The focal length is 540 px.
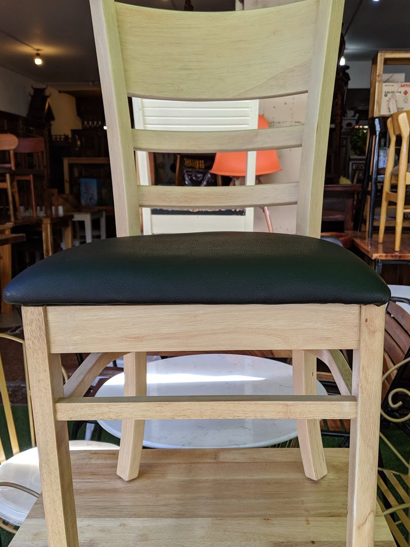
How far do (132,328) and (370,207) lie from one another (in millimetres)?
3255

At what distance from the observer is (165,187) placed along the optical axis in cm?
102

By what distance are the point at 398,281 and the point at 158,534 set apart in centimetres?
345

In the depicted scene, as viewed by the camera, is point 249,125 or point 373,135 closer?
point 249,125

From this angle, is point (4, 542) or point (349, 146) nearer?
point (4, 542)

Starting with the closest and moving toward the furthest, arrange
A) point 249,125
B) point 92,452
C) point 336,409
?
point 336,409, point 92,452, point 249,125

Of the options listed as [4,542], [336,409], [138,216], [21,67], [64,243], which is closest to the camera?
[336,409]

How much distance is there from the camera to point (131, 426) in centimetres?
100

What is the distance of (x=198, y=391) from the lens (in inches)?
53.6

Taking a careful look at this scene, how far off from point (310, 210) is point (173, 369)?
30.3 inches

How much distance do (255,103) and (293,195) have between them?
1.30m

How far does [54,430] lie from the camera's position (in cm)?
66

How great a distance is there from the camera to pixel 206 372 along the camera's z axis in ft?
4.96

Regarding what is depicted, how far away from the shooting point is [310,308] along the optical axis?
63 cm

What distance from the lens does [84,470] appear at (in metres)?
1.12

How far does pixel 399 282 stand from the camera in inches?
157

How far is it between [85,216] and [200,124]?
529 cm

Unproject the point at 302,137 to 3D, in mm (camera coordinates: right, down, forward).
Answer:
(175, -242, 970)

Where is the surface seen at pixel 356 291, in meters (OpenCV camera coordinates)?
(0.17, 0.02, 0.61)

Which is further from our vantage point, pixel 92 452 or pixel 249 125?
pixel 249 125

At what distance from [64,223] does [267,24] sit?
6.18 m

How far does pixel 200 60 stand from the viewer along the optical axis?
100cm

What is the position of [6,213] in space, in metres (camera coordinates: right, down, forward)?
(-2.56, -0.77, 7.06)
